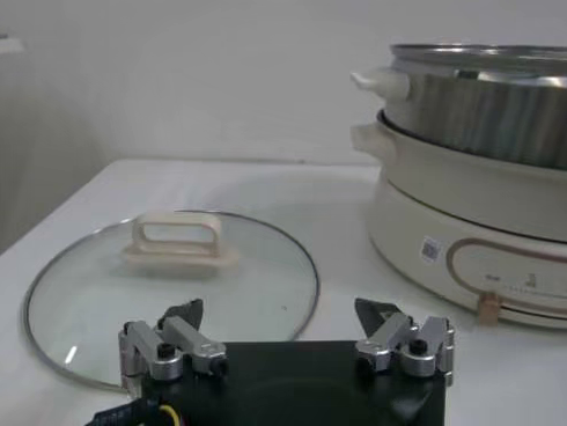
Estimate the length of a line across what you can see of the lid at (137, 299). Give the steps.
True size ≈ 28.2 cm
Edge pixels: (26, 331), (306, 252)
Size in the image = √((306 - 26)² + (331 - 252)²) = 291 px
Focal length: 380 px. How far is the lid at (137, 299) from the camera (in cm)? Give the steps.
Distance = focal length × true size / size in the image = 380 × 28.2 / 291 = 36.8 cm
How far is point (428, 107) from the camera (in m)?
0.321
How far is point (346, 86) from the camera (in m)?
0.660
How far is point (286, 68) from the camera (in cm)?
65.3
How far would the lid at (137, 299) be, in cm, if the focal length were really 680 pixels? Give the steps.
Distance = focal length × true size / size in the image = 680 × 28.2 / 291 = 65.9 cm
